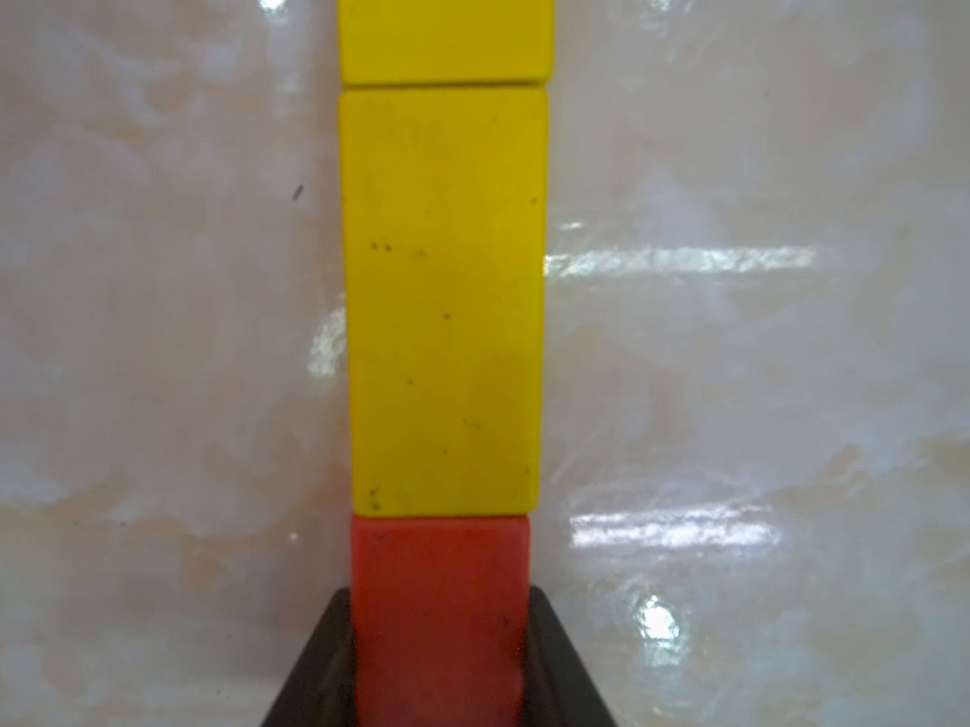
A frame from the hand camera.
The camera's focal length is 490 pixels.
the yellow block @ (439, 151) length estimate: 5.9 cm.
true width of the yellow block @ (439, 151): 2.9 cm.
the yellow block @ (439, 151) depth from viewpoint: 6.9 cm.
